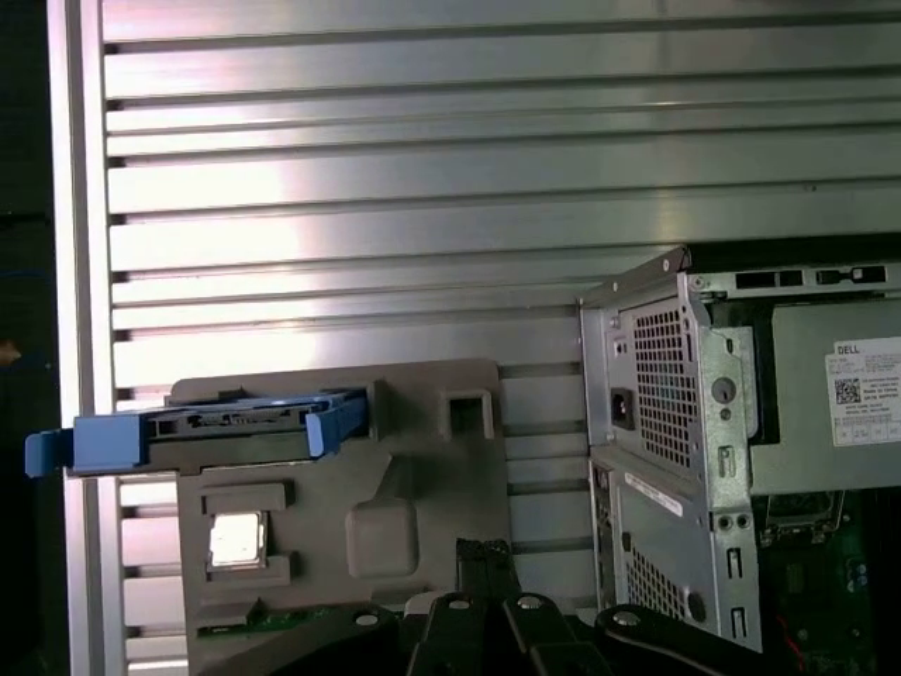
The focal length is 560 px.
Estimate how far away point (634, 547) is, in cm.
29.2
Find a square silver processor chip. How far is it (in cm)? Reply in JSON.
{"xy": [235, 534], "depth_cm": 35.5}
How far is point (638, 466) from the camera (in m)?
0.298
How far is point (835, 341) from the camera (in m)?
0.224
